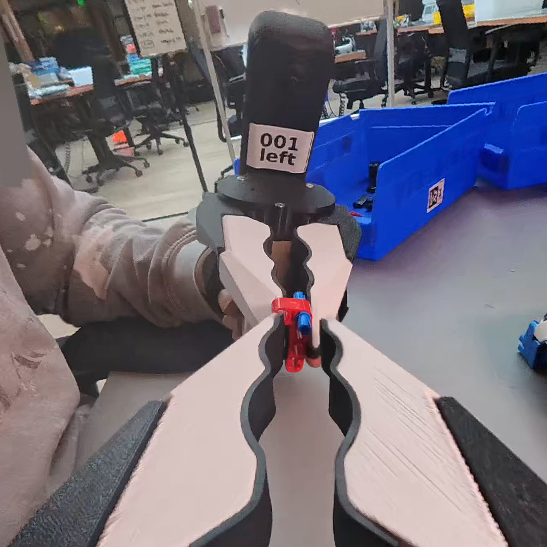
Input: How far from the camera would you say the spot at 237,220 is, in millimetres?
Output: 233
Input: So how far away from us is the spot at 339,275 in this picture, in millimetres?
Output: 197
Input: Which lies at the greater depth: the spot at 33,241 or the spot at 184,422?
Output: spot at 33,241
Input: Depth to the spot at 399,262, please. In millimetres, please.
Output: 451
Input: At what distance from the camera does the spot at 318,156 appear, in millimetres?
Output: 644
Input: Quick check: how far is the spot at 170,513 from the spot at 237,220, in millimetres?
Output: 181
